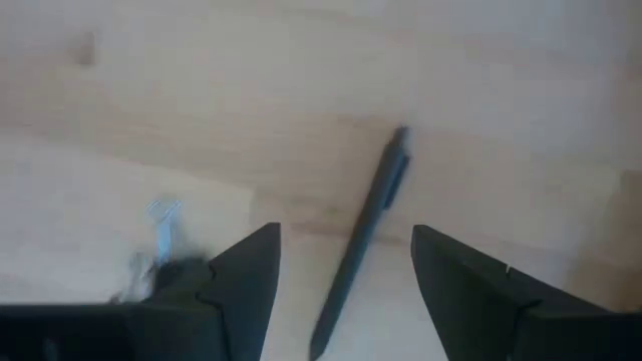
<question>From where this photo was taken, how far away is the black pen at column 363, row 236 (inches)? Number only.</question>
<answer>7.0</answer>
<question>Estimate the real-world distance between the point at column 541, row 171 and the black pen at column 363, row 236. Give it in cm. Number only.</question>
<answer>9.4</answer>
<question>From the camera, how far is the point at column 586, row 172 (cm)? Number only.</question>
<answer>15.8</answer>
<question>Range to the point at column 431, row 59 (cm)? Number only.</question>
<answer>15.4</answer>
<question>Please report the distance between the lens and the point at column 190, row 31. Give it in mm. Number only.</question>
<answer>163</answer>
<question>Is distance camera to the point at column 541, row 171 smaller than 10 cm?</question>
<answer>No</answer>
